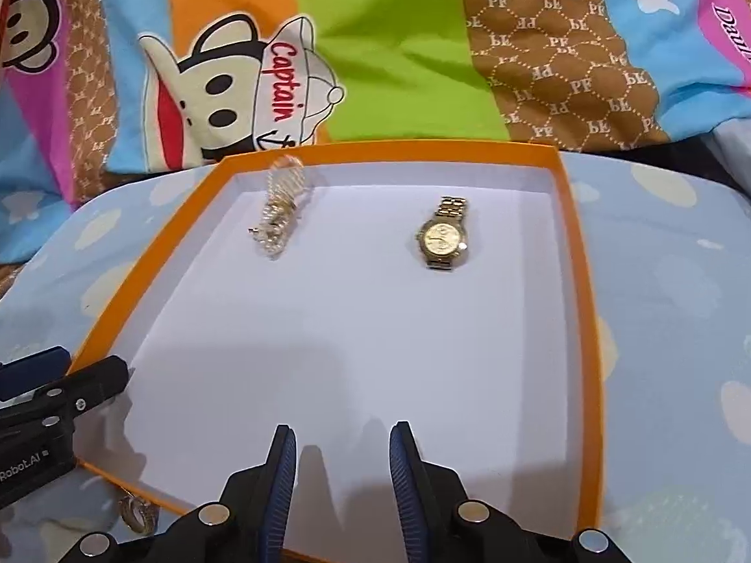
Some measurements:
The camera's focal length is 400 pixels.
Can the camera see the orange-rimmed box right now? Return a boolean.
Answer:
True
Along the viewing direction, how far away is the striped cartoon-monkey blanket at (x=374, y=20), in centimetres?
Answer:
Approximately 27.0 cm.
How wide is the gold watch, so I know how far to open the claw, in centimetres?
Answer:
Approximately 2.3 cm.
